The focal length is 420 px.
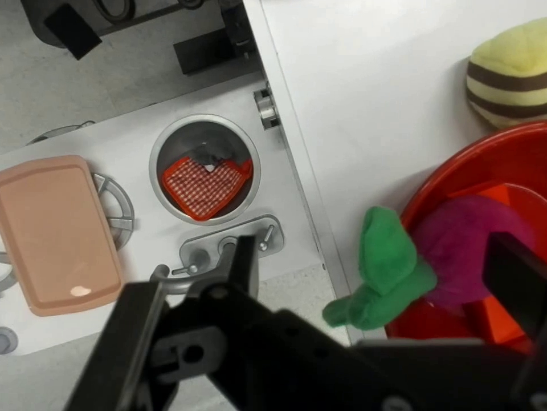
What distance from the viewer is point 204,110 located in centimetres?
60.9

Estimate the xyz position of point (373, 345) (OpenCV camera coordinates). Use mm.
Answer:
(24, 33, 99)

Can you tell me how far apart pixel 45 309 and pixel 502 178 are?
64.3 cm

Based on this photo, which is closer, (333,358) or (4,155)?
(333,358)

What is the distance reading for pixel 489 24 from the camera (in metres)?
0.22

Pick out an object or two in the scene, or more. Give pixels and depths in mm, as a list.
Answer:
- red checked pot holder (204, 188): 632 mm
- round sink (153, 165): 620 mm
- pink tray (53, 234): 620 mm
- purple toy (461, 245): 185 mm

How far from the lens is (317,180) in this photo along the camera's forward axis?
0.778ft

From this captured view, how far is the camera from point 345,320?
19.3cm

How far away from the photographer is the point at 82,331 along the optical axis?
664mm

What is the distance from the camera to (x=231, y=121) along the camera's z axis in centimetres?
60.5

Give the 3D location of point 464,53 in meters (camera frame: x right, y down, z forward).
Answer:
(0.105, -0.083, 0.223)

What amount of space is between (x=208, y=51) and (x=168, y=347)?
0.96 meters

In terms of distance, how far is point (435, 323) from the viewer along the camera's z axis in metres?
0.24

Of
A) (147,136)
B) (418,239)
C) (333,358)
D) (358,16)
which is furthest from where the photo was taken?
(147,136)

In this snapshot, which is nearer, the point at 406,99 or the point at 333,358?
the point at 333,358

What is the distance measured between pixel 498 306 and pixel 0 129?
117.3 cm

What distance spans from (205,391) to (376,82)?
1120 millimetres

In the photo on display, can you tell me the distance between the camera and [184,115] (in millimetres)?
611
